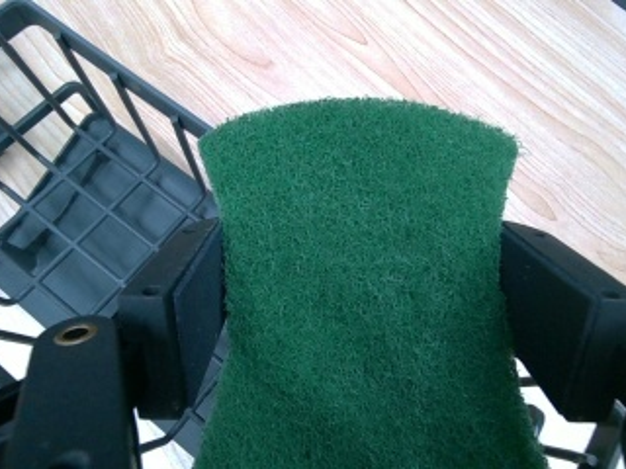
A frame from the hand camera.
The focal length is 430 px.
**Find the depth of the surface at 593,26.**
About 11.8 inches.

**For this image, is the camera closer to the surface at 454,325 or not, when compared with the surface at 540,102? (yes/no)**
yes

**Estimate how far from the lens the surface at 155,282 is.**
It's roughly 2.8 inches from the lens.

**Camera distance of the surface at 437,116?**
Looks like 3.6 inches.

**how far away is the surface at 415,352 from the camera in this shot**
It's 3.2 inches away.

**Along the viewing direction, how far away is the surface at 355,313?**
Its depth is about 3.3 inches.

